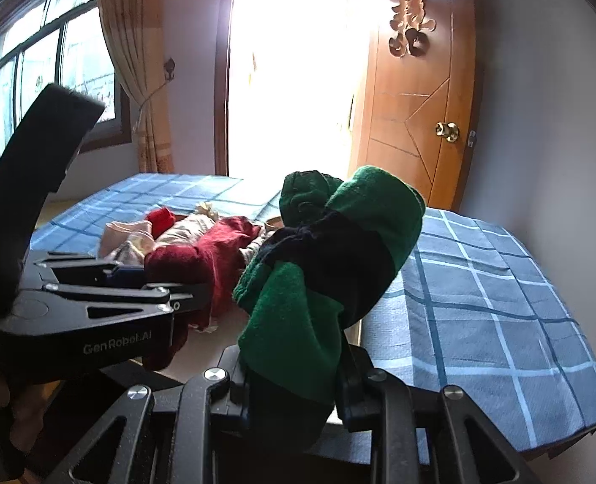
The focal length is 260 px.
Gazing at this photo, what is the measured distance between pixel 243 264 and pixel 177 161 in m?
1.17

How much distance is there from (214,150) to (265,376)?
1.29m

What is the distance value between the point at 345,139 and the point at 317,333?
2561mm

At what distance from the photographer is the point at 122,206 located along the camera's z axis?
459 millimetres

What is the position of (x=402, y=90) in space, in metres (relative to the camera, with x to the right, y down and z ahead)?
(0.397, -0.583, 0.816)

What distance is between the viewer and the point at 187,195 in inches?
20.24

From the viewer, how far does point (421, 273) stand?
0.32 meters

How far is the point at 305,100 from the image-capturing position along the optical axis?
7.042 ft

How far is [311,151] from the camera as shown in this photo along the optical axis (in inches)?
94.28

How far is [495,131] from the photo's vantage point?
529 millimetres

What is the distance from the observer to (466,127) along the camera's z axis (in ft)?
1.84

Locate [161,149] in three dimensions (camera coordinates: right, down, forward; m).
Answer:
(-0.649, -0.452, 1.070)

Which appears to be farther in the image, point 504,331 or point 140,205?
point 140,205

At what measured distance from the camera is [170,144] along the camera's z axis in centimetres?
111.4

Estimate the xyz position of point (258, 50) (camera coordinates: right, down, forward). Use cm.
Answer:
(-27.2, -138.8, 149.0)

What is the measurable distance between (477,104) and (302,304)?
2.556 feet

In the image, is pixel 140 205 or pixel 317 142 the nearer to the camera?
pixel 140 205

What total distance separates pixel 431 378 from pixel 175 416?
20.4 cm

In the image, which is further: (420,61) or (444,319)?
(420,61)

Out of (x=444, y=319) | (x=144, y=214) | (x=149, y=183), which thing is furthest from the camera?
(x=149, y=183)

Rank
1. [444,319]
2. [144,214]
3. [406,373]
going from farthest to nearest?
[144,214] > [444,319] > [406,373]

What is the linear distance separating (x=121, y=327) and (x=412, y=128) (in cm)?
97.8

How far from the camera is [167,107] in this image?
1023 millimetres
